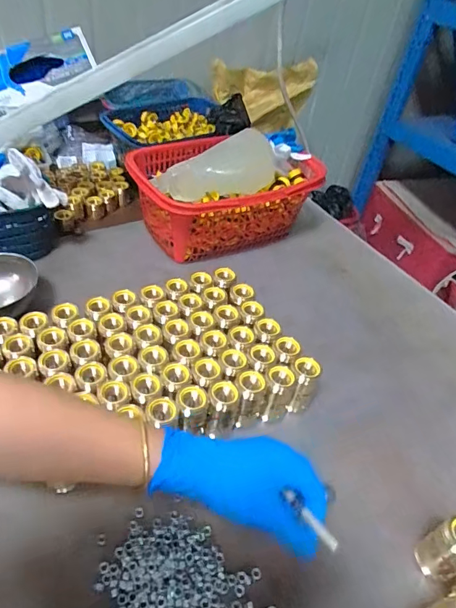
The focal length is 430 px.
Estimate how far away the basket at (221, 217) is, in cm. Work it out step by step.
Edge pixels: (139, 203), (326, 173)
Physical size ≈ 30.5 cm
Apparent size = √((326 - 139)² + (203 - 173)²) = 189 px
Distance = focal length × physical size / apparent size = 430 × 30.5 / 189 = 69.4 cm
